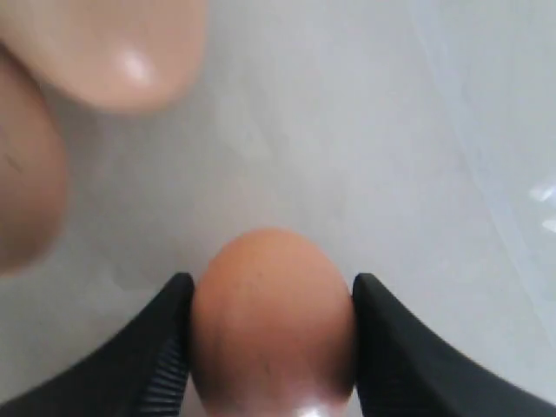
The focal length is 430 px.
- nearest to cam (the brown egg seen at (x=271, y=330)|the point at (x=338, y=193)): the brown egg seen at (x=271, y=330)
